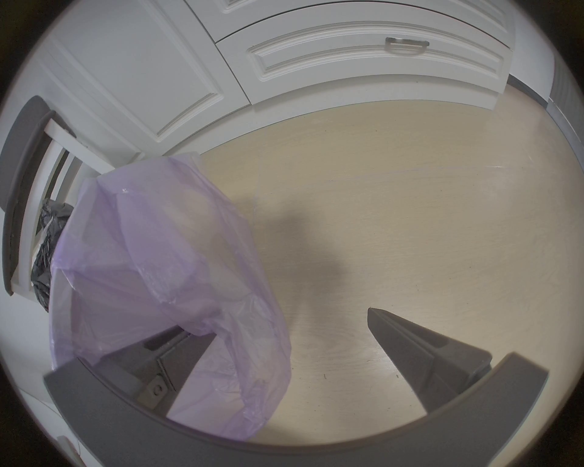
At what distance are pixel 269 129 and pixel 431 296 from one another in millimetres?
518

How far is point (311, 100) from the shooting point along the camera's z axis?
1.094 feet

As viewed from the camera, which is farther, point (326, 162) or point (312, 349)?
point (326, 162)

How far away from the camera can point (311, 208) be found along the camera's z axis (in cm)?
27.0

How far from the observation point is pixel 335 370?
0.558 feet

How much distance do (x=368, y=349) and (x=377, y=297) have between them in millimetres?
73

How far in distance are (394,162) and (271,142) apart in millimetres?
294

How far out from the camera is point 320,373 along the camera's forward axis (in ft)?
0.57

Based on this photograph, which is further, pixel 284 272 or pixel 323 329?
pixel 284 272

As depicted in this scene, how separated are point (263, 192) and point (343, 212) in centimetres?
16.8

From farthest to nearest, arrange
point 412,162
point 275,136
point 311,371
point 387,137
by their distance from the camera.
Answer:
1. point 275,136
2. point 387,137
3. point 412,162
4. point 311,371

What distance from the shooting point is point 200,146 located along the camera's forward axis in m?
0.45

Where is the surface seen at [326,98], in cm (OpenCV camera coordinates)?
(9.0, -34.9, 32.4)

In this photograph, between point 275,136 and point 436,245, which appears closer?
point 436,245

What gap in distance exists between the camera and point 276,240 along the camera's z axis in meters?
0.27

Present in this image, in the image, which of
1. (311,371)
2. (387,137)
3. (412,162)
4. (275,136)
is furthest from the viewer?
(275,136)

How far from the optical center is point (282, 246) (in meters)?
0.26

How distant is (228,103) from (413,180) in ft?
1.51

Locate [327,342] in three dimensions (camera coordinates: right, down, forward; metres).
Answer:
(0.050, 0.150, 0.189)

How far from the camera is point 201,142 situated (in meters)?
0.44

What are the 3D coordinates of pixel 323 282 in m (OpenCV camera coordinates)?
(0.046, 0.071, 0.222)

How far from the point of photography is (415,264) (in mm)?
184

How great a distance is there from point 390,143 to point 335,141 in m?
0.12
